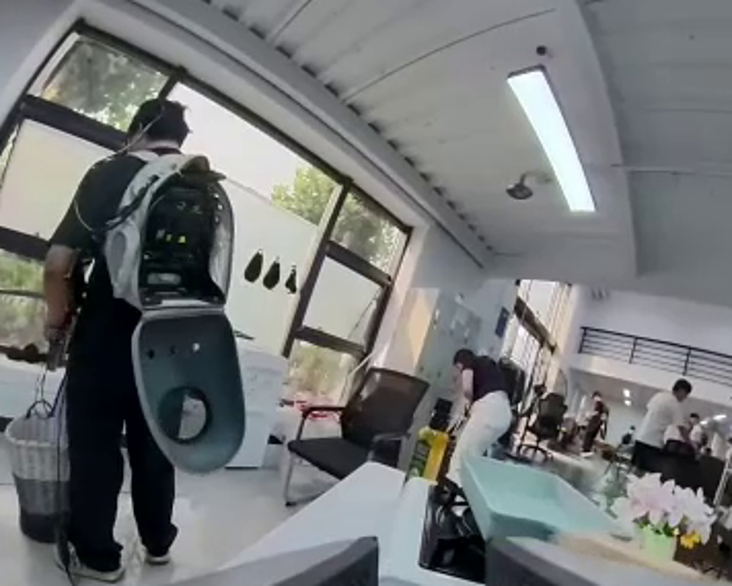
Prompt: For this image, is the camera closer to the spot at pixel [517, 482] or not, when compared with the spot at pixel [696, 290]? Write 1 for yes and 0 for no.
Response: 1

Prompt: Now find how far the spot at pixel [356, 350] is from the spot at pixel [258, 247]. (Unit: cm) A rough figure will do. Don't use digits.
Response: One hundred forty-three centimetres.

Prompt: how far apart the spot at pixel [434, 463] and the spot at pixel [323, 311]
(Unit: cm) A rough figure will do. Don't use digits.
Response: Two hundred seventy-one centimetres.

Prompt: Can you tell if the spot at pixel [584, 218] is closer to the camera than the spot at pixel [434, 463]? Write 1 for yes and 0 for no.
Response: 0

